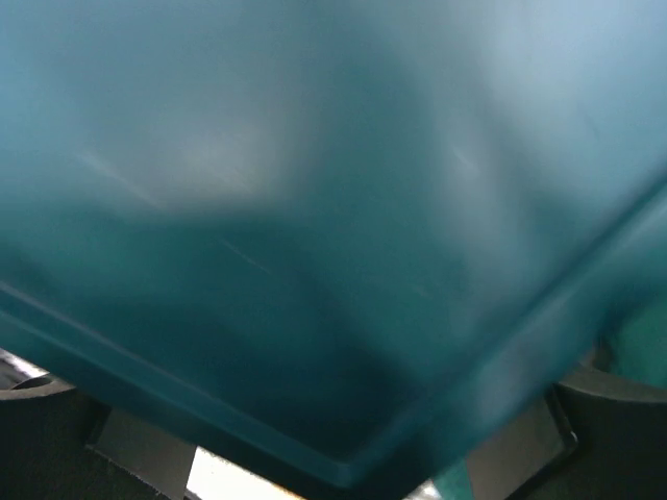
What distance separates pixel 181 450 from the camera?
107 mm

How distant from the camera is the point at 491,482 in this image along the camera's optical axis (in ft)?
0.319

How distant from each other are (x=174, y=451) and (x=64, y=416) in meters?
0.049

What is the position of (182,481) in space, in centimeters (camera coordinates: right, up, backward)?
(-4.0, -6.1, -10.8)

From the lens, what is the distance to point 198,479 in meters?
0.317

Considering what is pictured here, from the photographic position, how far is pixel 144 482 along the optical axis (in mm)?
87

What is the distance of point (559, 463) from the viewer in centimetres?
6.8

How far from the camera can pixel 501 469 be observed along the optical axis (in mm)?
92

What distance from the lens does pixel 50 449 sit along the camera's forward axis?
0.060m

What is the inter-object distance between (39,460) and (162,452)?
4.0 centimetres

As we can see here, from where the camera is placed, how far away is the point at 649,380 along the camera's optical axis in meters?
0.218

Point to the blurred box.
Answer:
(314, 208)

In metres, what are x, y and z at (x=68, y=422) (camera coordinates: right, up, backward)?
(-0.041, -0.026, -0.062)
